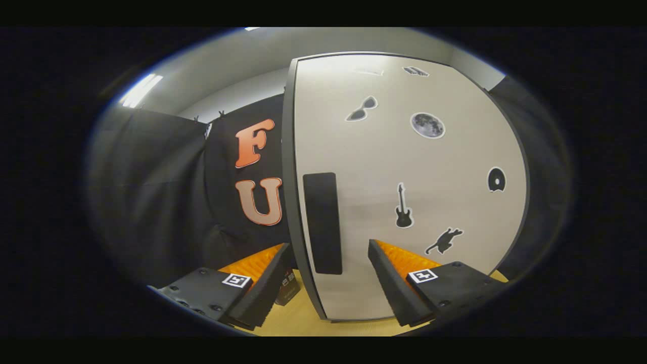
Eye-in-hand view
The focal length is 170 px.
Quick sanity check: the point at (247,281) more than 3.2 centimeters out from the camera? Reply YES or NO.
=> YES
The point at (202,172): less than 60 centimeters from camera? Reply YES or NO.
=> NO
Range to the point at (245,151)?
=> About 105.1 centimeters.
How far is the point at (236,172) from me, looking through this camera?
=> Roughly 103.9 centimeters.
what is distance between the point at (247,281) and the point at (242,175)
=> 110.1 centimeters
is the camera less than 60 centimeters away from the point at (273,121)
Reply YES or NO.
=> NO
